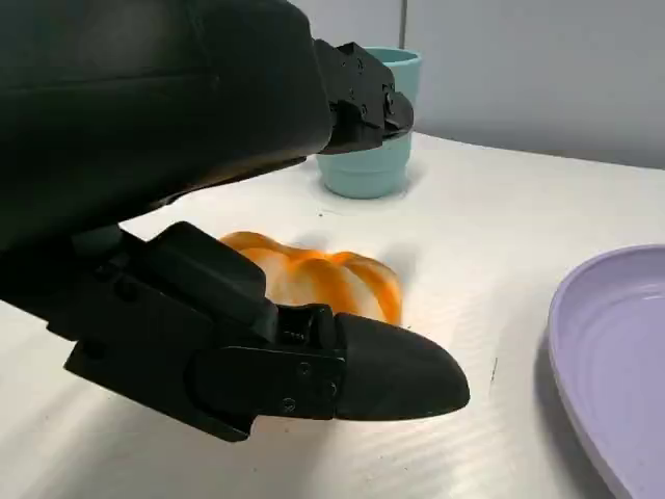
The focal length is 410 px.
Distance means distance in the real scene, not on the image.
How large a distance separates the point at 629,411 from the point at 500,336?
0.179ft

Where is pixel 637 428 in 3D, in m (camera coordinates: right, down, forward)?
(0.108, 0.064, 0.145)

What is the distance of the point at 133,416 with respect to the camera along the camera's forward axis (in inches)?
6.08

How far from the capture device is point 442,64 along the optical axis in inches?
16.19

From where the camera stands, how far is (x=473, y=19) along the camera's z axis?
0.380 metres

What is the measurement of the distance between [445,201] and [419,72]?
9.4 centimetres

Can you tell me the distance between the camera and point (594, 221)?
0.280m

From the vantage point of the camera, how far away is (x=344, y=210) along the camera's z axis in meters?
0.298

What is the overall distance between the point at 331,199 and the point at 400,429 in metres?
0.197

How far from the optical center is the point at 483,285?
8.70 inches

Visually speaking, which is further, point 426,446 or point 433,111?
point 433,111

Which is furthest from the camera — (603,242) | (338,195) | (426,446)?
(338,195)

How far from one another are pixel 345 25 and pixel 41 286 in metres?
0.436

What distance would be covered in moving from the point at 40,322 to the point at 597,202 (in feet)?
1.202

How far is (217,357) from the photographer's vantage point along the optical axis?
0.080 metres

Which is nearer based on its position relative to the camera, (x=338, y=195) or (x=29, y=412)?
(x=29, y=412)

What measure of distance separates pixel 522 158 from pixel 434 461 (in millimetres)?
327

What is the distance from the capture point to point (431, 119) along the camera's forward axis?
0.443m

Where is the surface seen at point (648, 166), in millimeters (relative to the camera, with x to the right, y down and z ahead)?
(293, -80, 382)

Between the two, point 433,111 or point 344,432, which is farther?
point 433,111

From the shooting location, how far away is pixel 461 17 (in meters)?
0.383

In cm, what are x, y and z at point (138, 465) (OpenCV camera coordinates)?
(-6.8, 7.3, 13.8)

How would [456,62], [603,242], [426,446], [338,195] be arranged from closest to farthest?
1. [426,446]
2. [603,242]
3. [338,195]
4. [456,62]
